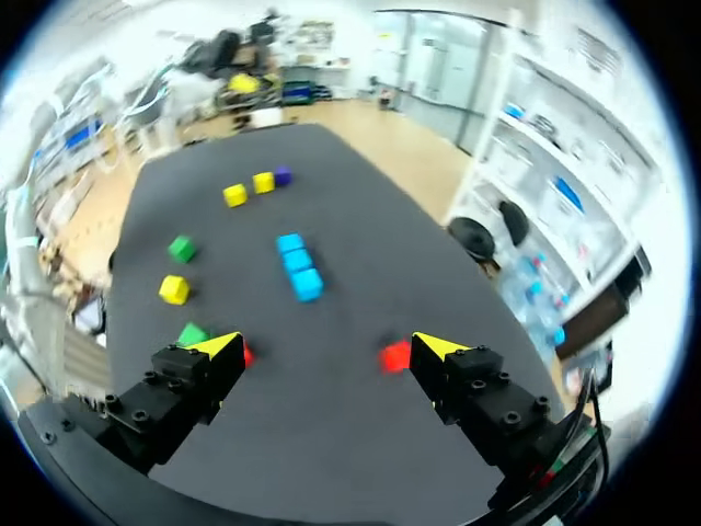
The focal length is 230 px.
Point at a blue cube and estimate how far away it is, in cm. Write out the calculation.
Pixel: (308, 284)
Endpoints: (303, 271), (313, 300)
Apparent span = sqrt((313 - 303)**2 + (300 - 271)**2) = 31 px
Real span ~ 4.3 cm
Depth = focal length * real span / apparent span = 230 * 4.3 / 31 = 31.9 cm
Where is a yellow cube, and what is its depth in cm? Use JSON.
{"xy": [173, 290], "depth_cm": 26.9}
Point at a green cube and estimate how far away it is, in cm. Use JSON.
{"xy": [181, 249], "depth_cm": 31.9}
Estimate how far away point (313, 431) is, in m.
0.21
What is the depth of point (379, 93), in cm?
343.9
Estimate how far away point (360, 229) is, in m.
0.43
